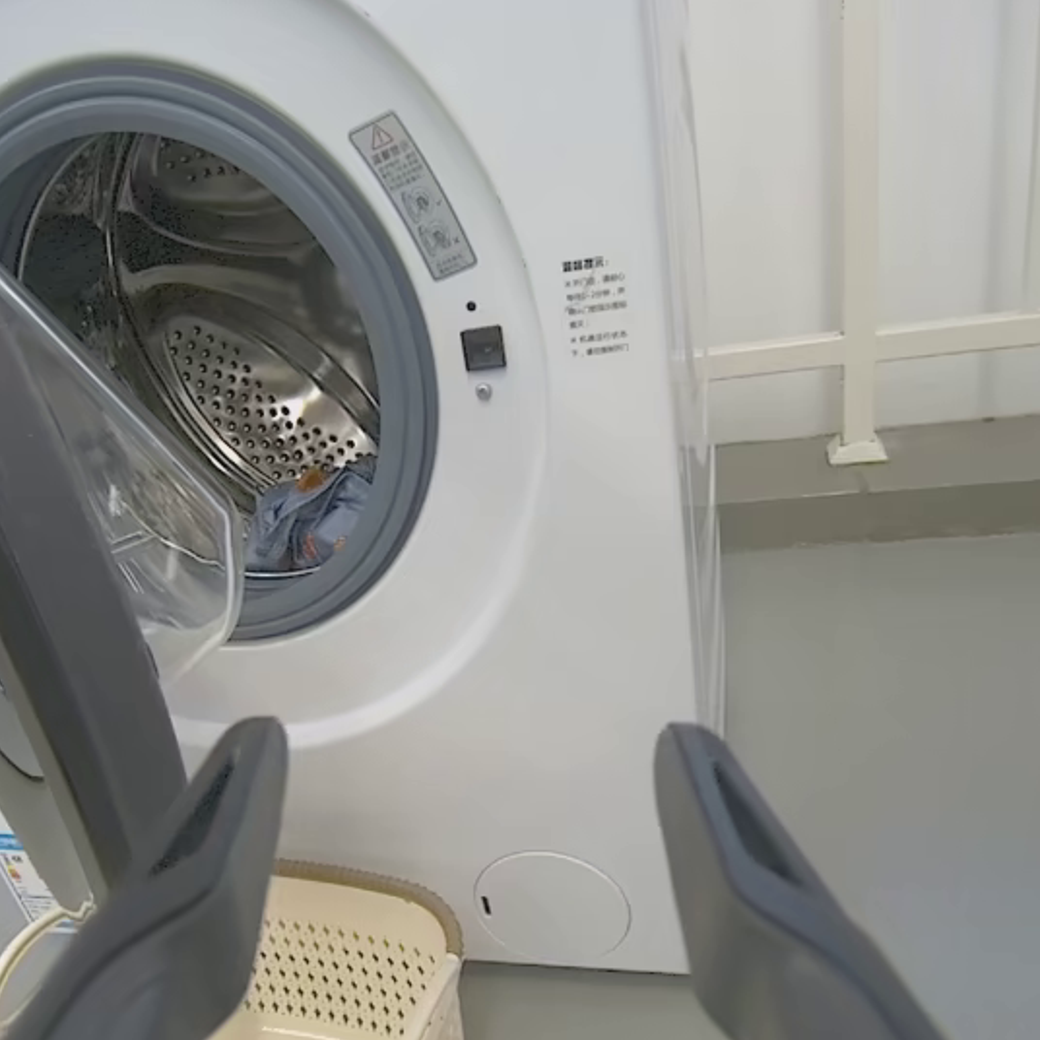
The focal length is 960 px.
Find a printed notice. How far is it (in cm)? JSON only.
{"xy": [387, 150], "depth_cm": 45.0}
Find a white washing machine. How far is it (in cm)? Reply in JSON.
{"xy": [292, 125], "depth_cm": 46.0}
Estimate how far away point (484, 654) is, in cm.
54.7
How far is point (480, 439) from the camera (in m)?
0.506
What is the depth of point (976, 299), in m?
1.152
